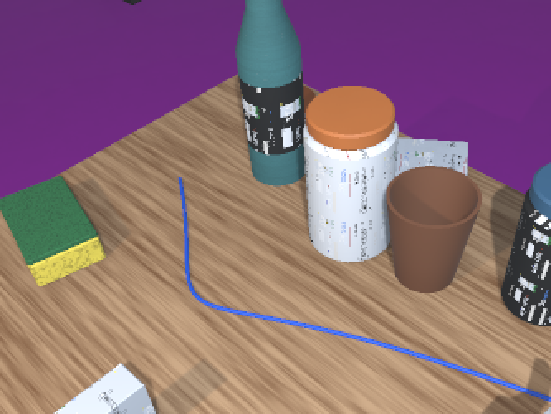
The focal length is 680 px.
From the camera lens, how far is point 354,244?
59.6 cm

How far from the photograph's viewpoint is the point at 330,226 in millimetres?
589

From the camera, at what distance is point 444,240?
52.8cm

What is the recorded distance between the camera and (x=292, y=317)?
1.890ft

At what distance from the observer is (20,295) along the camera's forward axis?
622 millimetres

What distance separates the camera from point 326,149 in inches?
21.29
